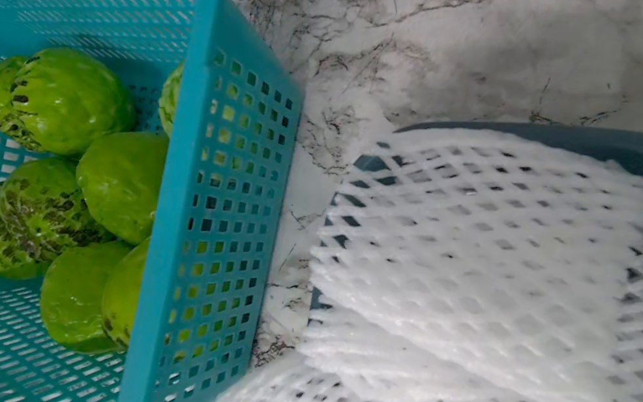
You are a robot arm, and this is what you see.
The range from the camera to the surface at (x=274, y=95) is 272 mm.
For the surface at (x=113, y=169) versus the surface at (x=22, y=335), the deeper object is the surface at (x=22, y=335).
The depth of the surface at (x=623, y=218) is 117 mm.
From the lens, the surface at (x=518, y=395) is about 121 mm away.
In camera coordinates, the surface at (x=518, y=210) has a depth of 128 mm.
The picture puts the surface at (x=395, y=395) at a depth of 141 mm.
The surface at (x=274, y=95) and the surface at (x=22, y=335) are 260 mm apart.
The actual distance between the surface at (x=518, y=210) and the surface at (x=395, y=395) is close to 70 mm.
